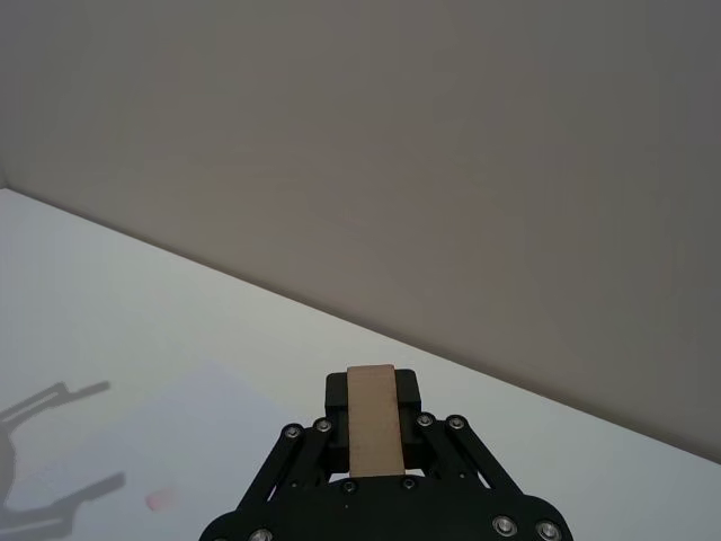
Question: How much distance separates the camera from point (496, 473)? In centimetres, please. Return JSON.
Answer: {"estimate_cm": 11.9}

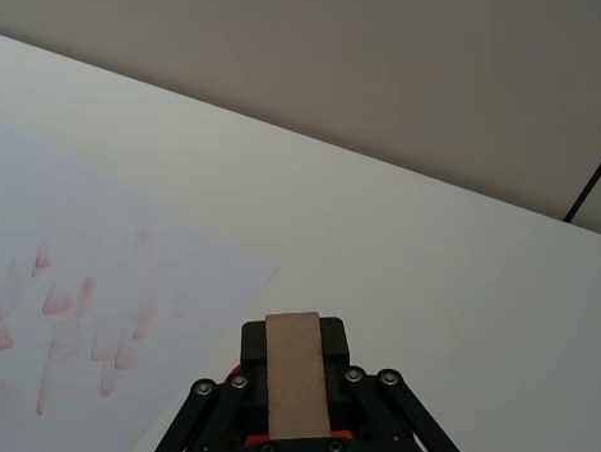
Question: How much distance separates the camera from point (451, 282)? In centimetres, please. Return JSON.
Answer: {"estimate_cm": 31.4}

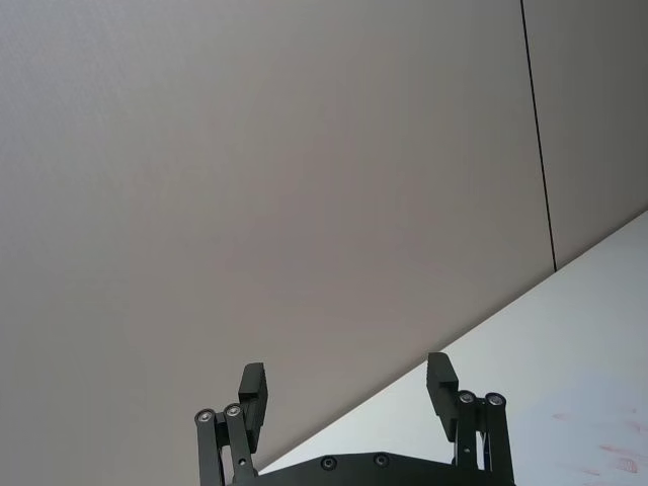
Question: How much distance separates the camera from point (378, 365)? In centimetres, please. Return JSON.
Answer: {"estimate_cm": 47.4}

